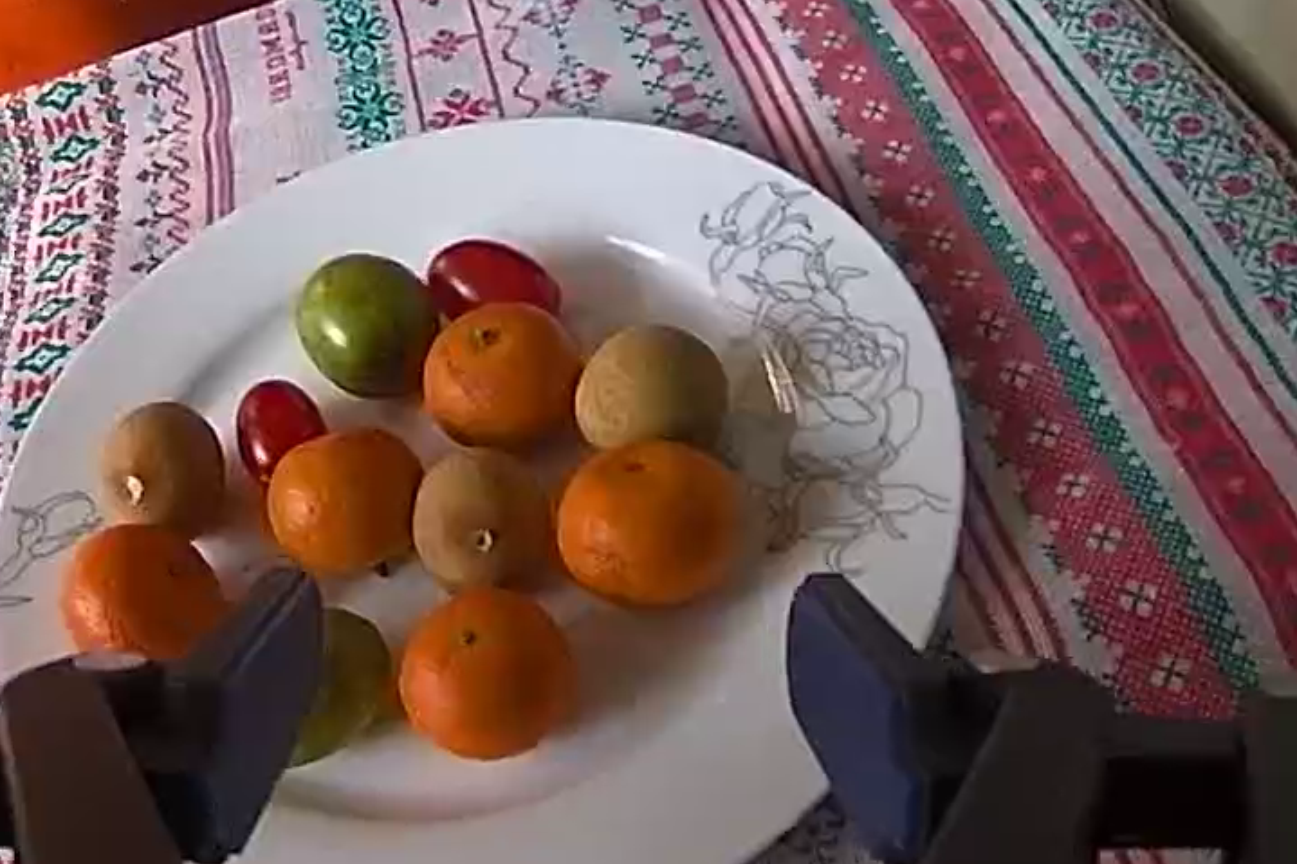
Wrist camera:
1. hey which is further back, the white plate or the green fruit located at (x=361, y=312)
The green fruit is more distant.
2. Hey, how wide's the green fruit located at (x=361, y=312)? Report lengths in cm. Roughly is fine.
It measures about 3cm.
3. How distant is the green fruit located at (x=361, y=312) from the white plate located at (x=401, y=857)? Report lengths in cm. Roughly is fine.
About 11cm apart.
4. Checking: how far is the cherry tomato located at (x=480, y=271) from my camera right now? Report lengths in cm. Roughly is fine.
It's 29cm away.
